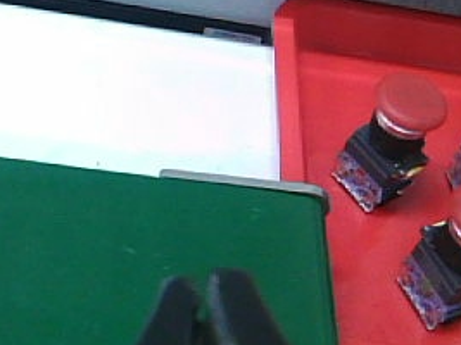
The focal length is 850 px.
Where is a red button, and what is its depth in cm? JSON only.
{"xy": [410, 102], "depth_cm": 42.9}
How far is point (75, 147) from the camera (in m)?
0.47
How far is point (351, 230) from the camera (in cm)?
46.3
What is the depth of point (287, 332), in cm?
34.0
